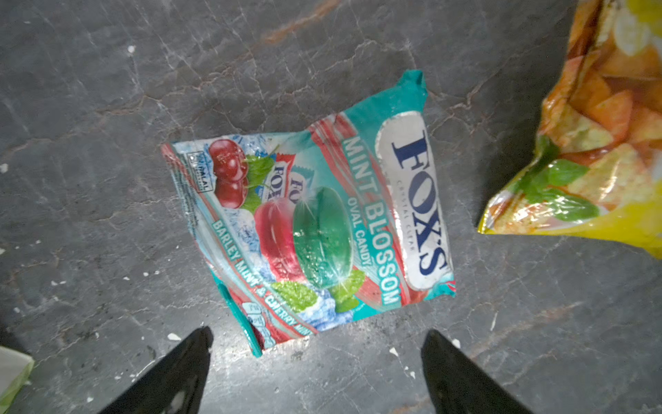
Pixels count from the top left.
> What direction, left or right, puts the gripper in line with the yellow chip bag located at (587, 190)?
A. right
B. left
A
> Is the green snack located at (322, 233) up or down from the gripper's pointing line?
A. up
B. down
A
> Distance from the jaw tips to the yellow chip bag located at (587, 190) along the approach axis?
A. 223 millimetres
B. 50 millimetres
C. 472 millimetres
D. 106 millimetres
B
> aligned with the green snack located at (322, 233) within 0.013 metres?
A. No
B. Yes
A
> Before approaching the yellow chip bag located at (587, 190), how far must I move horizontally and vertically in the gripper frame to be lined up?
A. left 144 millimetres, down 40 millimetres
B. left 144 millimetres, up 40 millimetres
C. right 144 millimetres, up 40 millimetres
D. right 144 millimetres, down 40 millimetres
C
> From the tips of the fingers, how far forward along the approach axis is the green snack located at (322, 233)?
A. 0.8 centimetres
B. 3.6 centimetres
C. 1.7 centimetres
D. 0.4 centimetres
B
